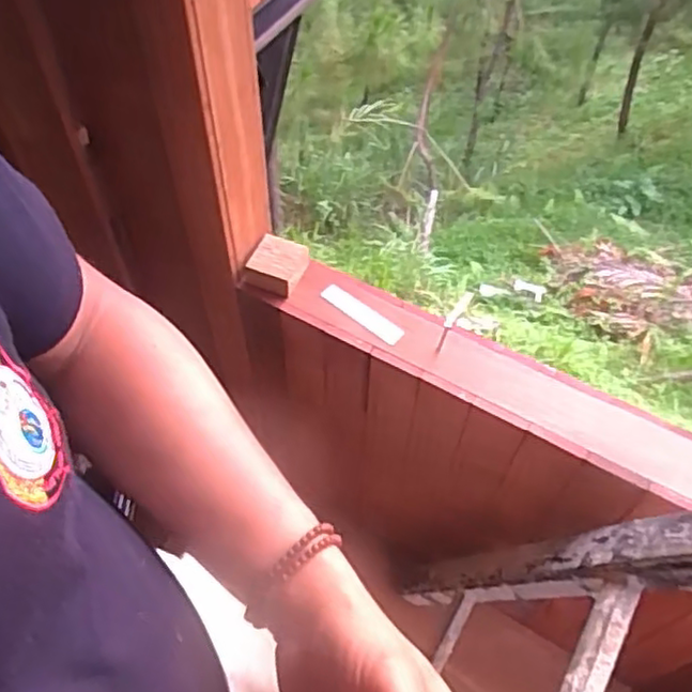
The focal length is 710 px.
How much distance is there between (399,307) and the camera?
89.2cm

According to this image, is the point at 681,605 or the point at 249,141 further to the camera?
the point at 681,605

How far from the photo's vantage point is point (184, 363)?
0.415 metres

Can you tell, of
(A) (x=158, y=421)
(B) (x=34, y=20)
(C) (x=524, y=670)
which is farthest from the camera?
(C) (x=524, y=670)

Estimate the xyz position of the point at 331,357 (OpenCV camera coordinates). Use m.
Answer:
(-0.020, 0.015, 0.899)

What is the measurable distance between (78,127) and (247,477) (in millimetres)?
559

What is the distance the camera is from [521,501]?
2.998 ft

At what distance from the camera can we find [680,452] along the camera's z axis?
0.775 m

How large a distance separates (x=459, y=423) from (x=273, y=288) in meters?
0.281

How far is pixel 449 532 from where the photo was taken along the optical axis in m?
1.047

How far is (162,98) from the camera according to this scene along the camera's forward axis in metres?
0.699

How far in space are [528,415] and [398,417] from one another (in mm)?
181

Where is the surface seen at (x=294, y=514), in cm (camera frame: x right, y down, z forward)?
(-2.8, 9.2, 38.8)

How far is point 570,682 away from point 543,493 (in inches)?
9.61

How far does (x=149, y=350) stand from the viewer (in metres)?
0.404

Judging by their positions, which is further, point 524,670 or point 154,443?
point 524,670

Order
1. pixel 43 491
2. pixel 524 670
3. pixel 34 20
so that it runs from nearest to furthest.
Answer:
pixel 43 491, pixel 34 20, pixel 524 670

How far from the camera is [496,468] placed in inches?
35.04

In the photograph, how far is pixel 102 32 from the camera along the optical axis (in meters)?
0.655

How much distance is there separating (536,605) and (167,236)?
0.884 m

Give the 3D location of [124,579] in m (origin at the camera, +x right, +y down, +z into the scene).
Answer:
(-0.101, 0.107, 0.321)

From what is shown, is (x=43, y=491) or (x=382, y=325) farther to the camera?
(x=382, y=325)
